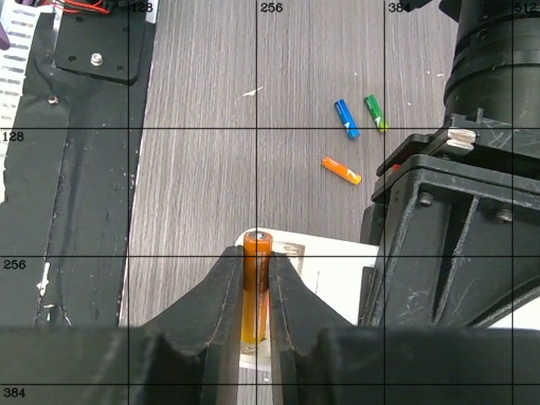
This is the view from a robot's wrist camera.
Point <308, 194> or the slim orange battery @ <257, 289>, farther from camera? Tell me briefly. Point <308, 194> is the farther one.
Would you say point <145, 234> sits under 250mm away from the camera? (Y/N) N
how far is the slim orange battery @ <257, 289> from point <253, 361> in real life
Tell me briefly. About 27mm, straight-line.
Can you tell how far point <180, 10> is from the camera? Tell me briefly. 408mm.
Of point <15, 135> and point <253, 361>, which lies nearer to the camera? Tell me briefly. Point <253, 361> is nearer the lens.
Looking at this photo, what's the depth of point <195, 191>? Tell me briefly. Point <195, 191> sits about 374mm away.
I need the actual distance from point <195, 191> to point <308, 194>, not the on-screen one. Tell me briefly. Looks like 111mm.
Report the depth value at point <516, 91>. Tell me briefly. The camera is 153mm from point <516, 91>.
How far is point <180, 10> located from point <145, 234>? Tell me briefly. About 224mm.
